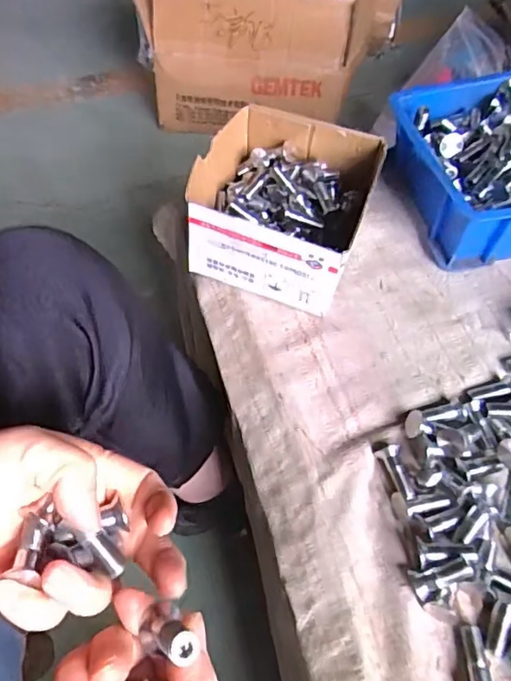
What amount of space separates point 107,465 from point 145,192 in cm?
75.3

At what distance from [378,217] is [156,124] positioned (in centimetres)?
72.4

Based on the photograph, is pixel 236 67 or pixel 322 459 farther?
pixel 236 67

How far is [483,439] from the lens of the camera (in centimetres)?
41.4

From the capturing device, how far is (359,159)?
0.492 metres

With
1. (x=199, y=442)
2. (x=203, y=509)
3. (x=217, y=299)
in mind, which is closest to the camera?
(x=217, y=299)

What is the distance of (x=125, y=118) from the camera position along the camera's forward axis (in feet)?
3.681

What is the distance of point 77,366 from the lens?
0.338m

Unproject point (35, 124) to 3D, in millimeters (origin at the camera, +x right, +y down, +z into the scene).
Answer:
(-483, -473, 1126)

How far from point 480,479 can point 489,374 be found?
0.092 metres

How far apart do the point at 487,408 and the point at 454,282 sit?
0.424 ft

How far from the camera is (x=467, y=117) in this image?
547 millimetres

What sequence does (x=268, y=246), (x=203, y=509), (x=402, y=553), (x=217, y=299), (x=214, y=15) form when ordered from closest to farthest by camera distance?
(x=402, y=553) < (x=268, y=246) < (x=217, y=299) < (x=203, y=509) < (x=214, y=15)

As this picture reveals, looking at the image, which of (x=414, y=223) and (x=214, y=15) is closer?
(x=414, y=223)

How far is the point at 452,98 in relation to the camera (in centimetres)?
53.4

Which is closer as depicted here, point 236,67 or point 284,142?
point 284,142

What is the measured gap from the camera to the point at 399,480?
1.279ft

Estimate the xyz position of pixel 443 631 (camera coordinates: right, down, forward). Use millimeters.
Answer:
(111, 173, 351)

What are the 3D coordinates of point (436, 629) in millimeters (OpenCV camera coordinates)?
(107, 172, 350)

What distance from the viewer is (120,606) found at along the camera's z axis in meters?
0.237

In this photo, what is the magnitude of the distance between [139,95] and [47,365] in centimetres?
98.2

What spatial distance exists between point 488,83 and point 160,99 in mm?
701

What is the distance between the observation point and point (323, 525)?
37.1cm
